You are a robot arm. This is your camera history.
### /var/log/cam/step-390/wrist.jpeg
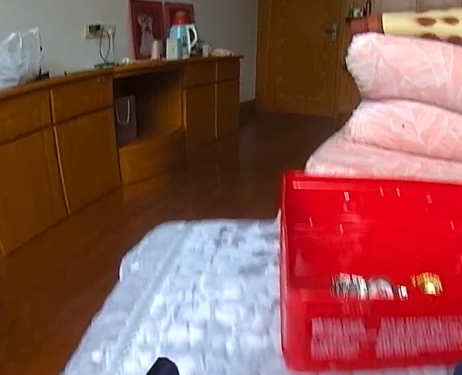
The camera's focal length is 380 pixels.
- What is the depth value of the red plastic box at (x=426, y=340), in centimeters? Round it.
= 21
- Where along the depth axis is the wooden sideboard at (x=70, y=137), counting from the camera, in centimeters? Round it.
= 156
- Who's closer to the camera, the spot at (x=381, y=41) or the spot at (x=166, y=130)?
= spot at (x=381, y=41)
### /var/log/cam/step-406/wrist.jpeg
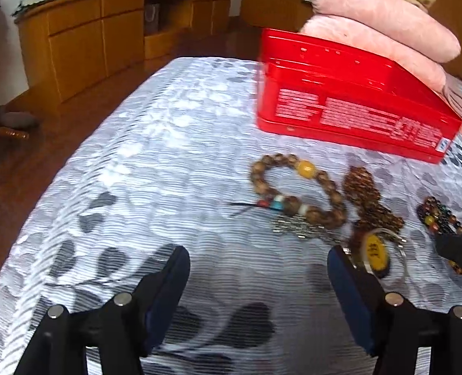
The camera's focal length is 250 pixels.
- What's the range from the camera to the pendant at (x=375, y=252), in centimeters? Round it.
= 14
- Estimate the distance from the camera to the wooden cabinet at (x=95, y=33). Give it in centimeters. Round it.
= 112
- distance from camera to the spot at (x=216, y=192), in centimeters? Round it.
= 18
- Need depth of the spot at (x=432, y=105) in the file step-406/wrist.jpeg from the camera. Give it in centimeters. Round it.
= 25
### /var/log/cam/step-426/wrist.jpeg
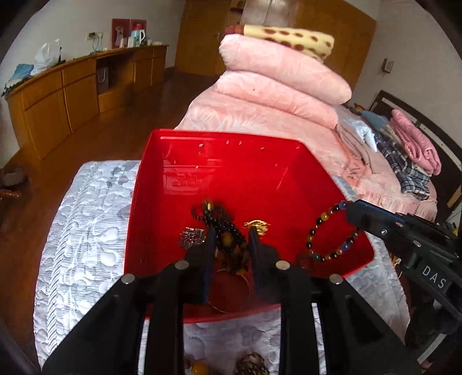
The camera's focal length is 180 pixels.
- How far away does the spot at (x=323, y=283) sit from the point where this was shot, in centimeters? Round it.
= 6
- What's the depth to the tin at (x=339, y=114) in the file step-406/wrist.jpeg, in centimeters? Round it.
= 21
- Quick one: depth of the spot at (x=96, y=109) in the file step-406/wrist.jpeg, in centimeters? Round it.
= 117
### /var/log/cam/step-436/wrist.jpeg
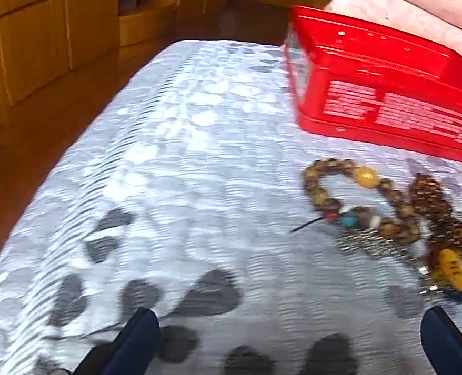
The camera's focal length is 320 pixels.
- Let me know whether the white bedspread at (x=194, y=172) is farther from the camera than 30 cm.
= no
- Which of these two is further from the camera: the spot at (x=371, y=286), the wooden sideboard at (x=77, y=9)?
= wooden sideboard at (x=77, y=9)
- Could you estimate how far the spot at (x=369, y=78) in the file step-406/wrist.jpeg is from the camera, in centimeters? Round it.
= 38
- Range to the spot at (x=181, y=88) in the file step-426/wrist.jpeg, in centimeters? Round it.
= 216
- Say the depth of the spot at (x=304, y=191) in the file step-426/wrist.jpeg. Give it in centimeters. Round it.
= 29
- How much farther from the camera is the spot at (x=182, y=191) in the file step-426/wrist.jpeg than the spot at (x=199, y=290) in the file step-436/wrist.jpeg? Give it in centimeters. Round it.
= 10
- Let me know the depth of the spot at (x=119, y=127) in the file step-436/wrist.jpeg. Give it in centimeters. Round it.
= 24
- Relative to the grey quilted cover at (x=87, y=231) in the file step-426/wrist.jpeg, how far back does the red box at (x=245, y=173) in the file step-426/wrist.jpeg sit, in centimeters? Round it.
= 14
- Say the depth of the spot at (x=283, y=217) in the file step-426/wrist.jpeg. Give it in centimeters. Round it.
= 25
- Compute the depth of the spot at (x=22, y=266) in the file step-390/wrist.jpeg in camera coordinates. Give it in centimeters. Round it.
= 133
